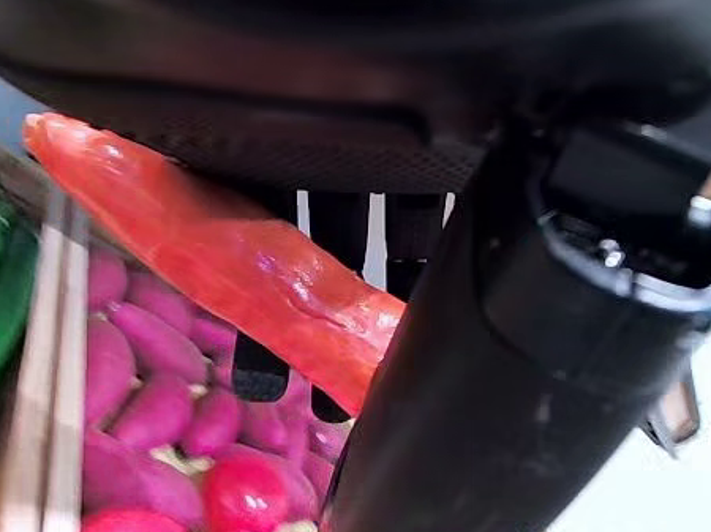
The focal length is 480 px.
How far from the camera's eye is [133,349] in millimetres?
414

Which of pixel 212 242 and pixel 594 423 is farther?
pixel 212 242

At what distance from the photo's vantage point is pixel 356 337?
0.115 metres

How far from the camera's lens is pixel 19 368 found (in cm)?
31.2

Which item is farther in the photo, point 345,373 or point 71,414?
point 71,414

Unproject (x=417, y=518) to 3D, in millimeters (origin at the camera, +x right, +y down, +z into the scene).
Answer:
(10, 42, 75)

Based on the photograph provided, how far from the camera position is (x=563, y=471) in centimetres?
6.2

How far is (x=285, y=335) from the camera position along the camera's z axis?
11.6 centimetres

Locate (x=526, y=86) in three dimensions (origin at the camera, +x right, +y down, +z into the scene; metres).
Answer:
(0.019, -0.019, 0.053)

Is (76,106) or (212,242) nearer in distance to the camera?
(76,106)

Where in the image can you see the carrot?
(214, 254)

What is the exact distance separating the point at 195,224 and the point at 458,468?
78 mm

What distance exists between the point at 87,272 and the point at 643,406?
47.2 cm

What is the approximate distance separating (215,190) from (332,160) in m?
0.042

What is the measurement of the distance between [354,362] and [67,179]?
0.078 m

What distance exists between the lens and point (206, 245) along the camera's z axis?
0.112 m

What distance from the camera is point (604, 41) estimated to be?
0.160 feet

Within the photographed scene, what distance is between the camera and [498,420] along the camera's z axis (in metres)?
0.061
